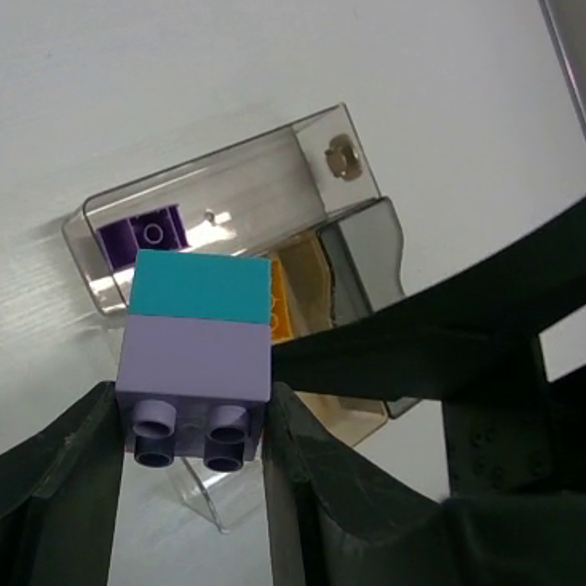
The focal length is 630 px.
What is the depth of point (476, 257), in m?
0.621
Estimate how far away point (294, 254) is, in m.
0.481
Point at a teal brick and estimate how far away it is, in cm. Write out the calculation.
Pixel: (176, 285)
Edge pixels: (133, 281), (268, 291)
Apparent size = √((268 - 133)² + (291 - 281)²) = 135 px
True size ≈ 3.0 cm
Distance from the camera = focal length × true size / apparent size = 630 × 3.0 / 135 = 14.0 cm
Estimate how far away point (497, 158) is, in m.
0.642
